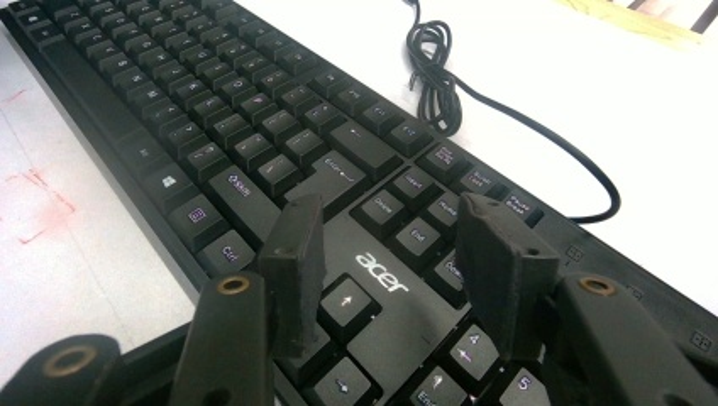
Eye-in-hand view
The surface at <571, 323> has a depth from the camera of 62 mm.
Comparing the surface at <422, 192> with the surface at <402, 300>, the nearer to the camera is the surface at <402, 300>.
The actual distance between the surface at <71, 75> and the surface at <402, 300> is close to 219 mm.
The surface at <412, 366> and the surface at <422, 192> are 68 mm apart.
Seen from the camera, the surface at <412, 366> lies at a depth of 118 mm.
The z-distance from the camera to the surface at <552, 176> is 193 mm.
